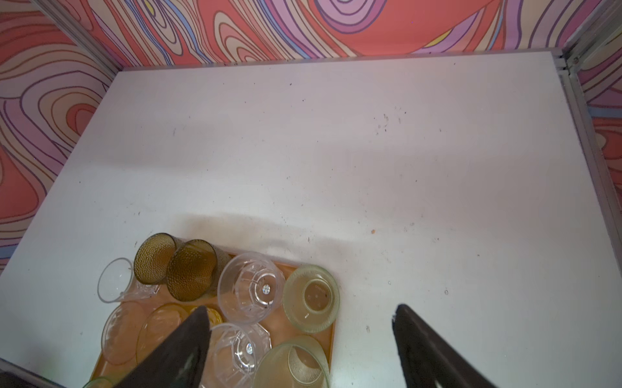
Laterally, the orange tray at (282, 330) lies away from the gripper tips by two centimetres to the left.
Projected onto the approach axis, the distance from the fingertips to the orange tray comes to fifteen centimetres.
